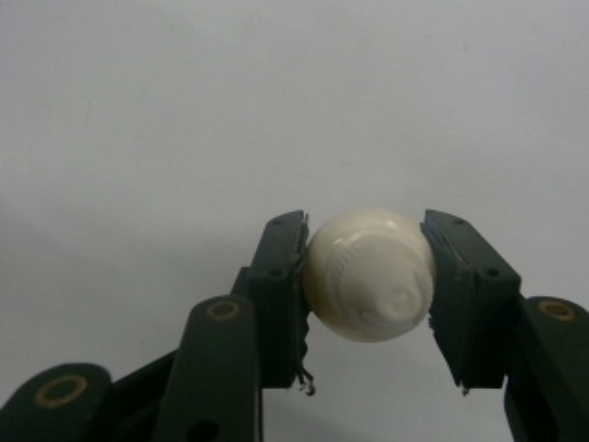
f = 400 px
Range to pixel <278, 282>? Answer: 7.5 cm
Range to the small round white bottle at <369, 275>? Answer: 7.9 cm
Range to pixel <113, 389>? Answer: 6.1 cm
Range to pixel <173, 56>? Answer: 19.2 cm
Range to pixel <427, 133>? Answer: 18.6 cm
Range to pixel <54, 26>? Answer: 19.4 cm
